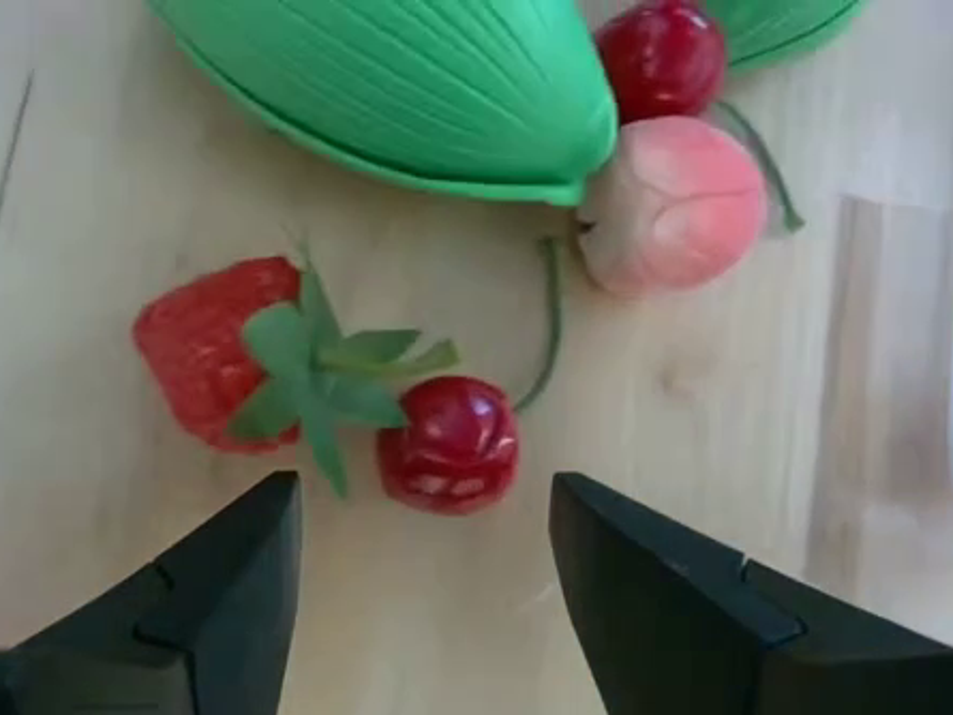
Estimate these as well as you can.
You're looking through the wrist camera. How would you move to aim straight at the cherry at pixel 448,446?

0.1 cm to the right / 0.7 cm up

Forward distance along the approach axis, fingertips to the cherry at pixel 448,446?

0.6 cm

